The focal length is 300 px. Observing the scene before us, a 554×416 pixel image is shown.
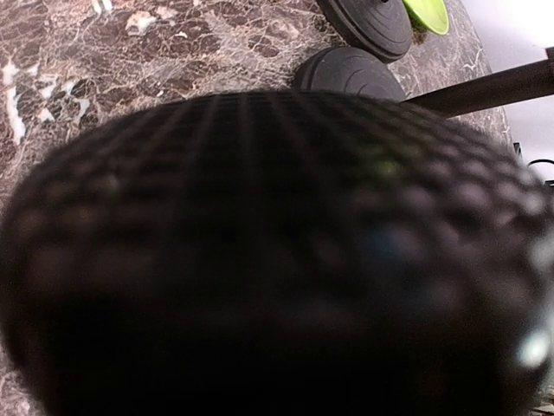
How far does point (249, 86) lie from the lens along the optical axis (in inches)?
5.76

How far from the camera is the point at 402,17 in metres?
0.206

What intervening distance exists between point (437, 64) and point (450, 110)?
211mm

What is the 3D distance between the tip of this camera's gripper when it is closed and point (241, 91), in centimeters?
12.6

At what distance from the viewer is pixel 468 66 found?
34.3cm

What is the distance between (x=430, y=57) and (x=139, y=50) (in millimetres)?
297

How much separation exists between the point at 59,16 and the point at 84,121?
0.191ft

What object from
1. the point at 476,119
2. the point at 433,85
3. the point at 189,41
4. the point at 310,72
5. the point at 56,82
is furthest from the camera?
the point at 476,119

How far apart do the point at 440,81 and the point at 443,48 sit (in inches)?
2.82

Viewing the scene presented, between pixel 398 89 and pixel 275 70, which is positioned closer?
pixel 275 70

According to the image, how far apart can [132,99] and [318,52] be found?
4.41 inches

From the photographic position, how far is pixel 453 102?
0.123 meters

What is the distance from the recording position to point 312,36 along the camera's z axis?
17.2cm

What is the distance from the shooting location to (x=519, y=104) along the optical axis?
1.534 feet

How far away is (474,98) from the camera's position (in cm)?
11.3

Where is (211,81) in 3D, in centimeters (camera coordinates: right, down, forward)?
(-2.9, -6.3, 13.5)

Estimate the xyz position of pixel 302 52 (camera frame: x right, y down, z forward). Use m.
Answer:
(0.020, -0.097, 0.166)

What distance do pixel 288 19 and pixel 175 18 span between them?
0.245ft

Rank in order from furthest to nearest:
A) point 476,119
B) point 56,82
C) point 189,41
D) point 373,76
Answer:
point 476,119 → point 373,76 → point 189,41 → point 56,82

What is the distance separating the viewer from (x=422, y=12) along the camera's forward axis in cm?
24.1

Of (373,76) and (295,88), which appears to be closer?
(295,88)

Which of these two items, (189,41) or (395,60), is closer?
(189,41)

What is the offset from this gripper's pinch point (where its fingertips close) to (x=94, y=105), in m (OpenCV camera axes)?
(-0.077, -0.098, 0.014)

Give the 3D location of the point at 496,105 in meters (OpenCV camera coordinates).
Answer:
(0.109, -0.050, 0.108)

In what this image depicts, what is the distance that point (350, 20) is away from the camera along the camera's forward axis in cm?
17.4

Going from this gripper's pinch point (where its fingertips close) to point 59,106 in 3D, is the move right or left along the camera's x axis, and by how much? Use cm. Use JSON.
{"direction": "left", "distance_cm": 9.1}
